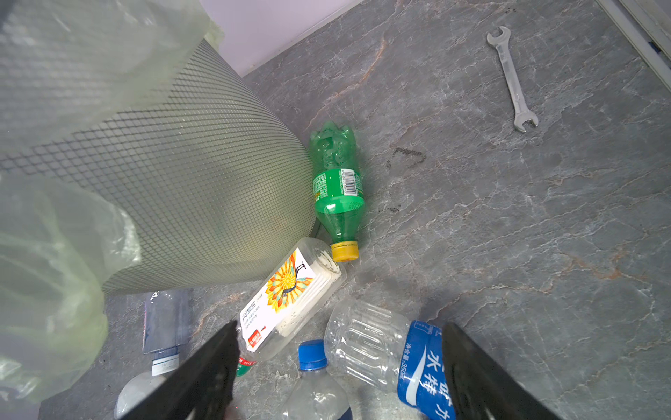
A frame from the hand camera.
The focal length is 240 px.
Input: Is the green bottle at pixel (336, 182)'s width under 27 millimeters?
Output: No
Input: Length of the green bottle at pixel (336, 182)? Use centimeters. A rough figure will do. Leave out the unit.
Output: 17
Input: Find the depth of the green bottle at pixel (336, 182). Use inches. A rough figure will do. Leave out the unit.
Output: 11
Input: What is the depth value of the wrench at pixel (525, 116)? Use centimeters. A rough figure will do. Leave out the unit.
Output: 26
